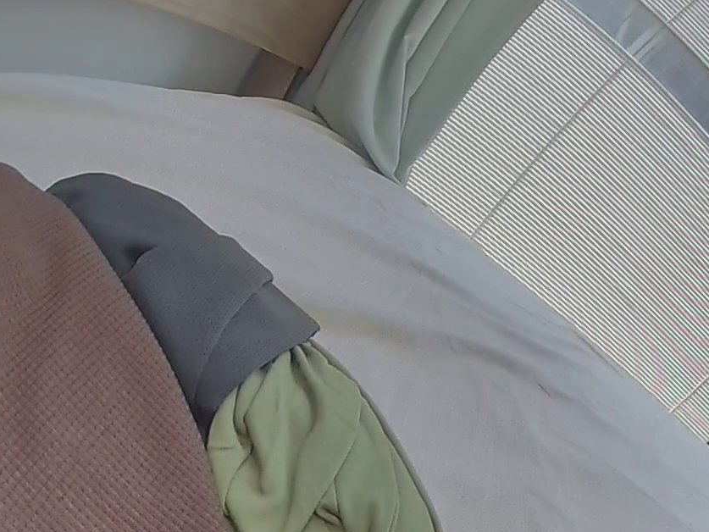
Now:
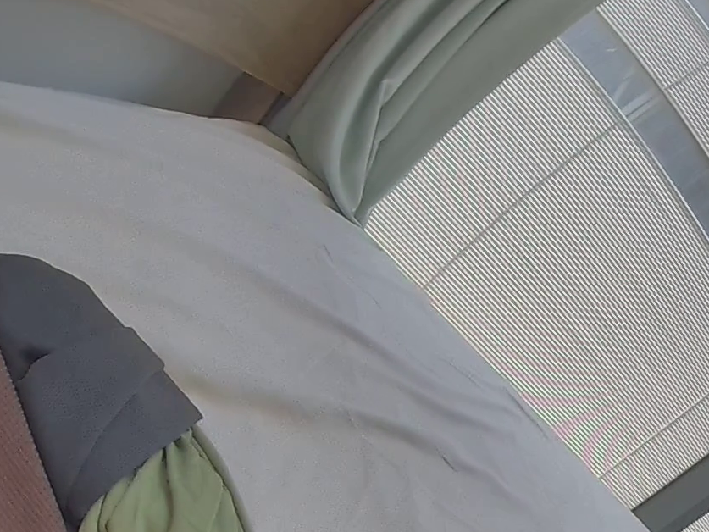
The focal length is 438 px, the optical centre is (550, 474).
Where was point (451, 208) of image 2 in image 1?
[484, 164]
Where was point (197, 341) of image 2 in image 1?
[289, 271]
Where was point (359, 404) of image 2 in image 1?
[451, 336]
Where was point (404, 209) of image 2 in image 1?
[439, 168]
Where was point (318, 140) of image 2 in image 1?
[348, 105]
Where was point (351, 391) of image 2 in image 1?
[440, 325]
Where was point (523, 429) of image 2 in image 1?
[591, 372]
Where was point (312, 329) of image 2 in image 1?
[390, 271]
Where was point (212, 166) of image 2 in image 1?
[253, 134]
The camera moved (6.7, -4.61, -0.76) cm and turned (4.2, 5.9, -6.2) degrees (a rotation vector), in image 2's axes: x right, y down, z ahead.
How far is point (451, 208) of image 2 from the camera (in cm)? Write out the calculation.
Match in image 1: (484, 164)
Lens distortion: too large to triangulate
Depth ≈ 96.9 cm
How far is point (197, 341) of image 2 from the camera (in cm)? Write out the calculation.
Match in image 1: (289, 271)
Lens distortion: too large to triangulate
Depth ≈ 26.4 cm
